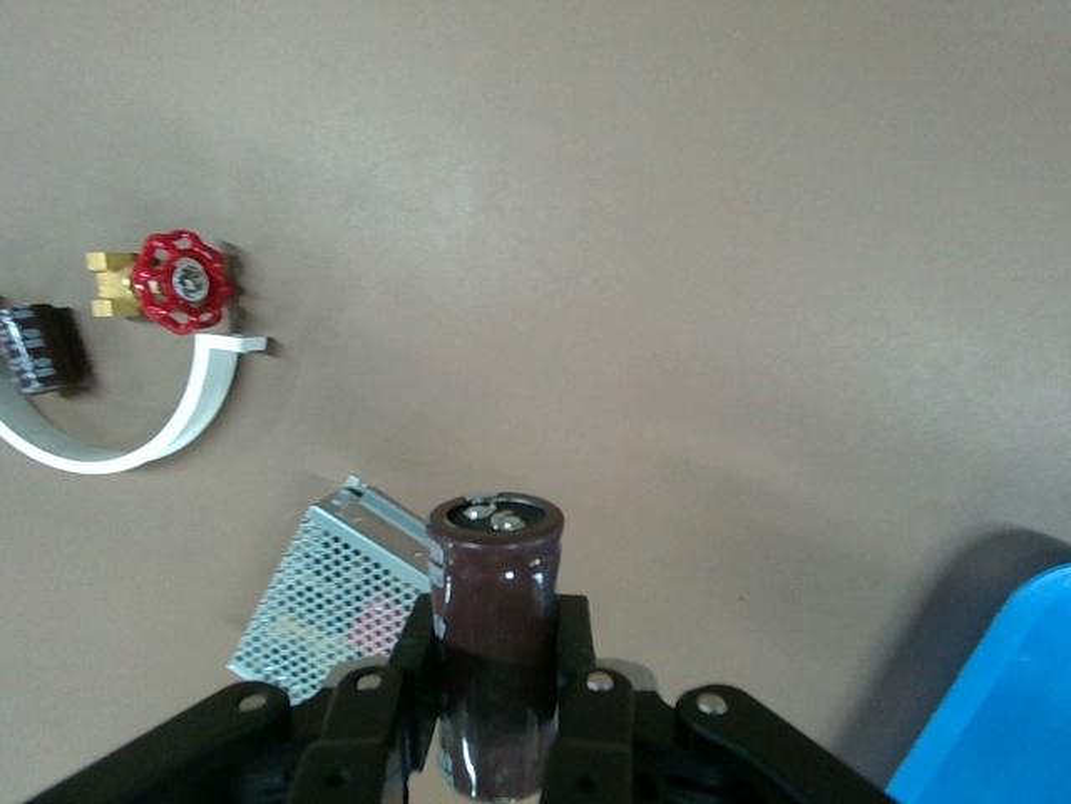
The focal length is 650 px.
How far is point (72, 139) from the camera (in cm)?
34.9
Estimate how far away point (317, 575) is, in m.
0.331
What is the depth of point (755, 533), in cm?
33.0
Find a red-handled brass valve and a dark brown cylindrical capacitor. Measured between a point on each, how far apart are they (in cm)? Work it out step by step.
Red-handled brass valve: pixel (179, 283), depth ≈ 31.6 cm
Dark brown cylindrical capacitor: pixel (496, 543), depth ≈ 13.2 cm
Difference in the image plane ≈ 19.0 cm
Depth difference = 31.6 − 13.2 = 18.4 cm
Distance = √(difference in the image plane² + depth difference²) = √(19.0² + 18.4²) = 26.4 cm
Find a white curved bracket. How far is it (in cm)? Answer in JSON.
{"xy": [27, 431], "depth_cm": 36.7}
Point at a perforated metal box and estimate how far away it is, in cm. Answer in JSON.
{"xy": [352, 577], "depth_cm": 32.7}
